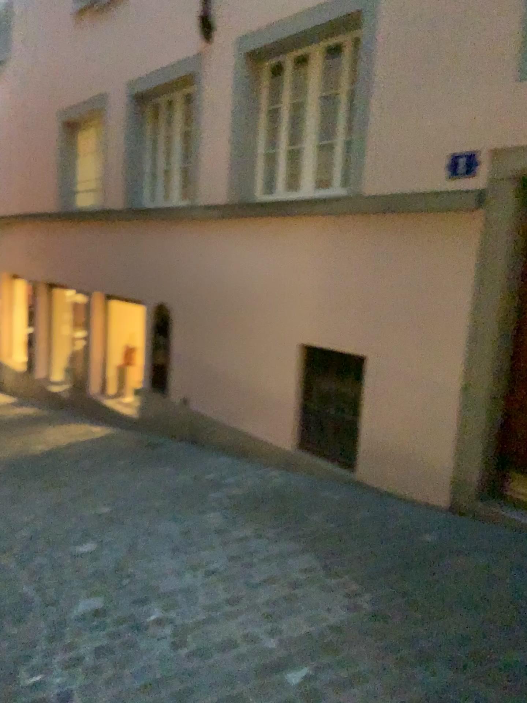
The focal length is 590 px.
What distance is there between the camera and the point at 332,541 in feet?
11.3

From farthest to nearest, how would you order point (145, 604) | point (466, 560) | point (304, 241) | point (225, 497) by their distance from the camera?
point (304, 241) > point (225, 497) > point (466, 560) > point (145, 604)

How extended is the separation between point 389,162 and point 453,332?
4.28 ft

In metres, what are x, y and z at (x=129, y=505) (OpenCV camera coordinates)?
(-0.94, 1.14, 4.17)

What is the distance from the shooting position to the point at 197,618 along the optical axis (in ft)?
8.48

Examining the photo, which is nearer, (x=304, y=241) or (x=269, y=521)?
(x=269, y=521)

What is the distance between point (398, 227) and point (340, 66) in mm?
1585

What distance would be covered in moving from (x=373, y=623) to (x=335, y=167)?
3548 mm

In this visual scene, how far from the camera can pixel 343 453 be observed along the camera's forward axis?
467 cm

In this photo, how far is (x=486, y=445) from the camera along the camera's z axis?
387 centimetres

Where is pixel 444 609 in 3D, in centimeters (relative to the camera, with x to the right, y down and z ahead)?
(81, 119, 263)

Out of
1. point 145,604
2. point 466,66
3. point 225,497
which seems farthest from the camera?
point 225,497

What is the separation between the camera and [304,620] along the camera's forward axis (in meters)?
2.55

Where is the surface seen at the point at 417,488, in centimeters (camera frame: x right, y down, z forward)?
(107, 100, 409)

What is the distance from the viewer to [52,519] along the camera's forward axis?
393cm

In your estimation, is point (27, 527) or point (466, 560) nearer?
point (466, 560)

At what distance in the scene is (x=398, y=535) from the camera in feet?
11.5

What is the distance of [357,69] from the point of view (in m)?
4.57

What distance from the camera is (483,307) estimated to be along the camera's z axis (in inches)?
145

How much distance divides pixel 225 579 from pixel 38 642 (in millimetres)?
916

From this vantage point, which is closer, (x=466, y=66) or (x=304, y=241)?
(x=466, y=66)

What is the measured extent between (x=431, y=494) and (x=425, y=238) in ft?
5.67

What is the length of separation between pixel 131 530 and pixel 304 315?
2191 millimetres
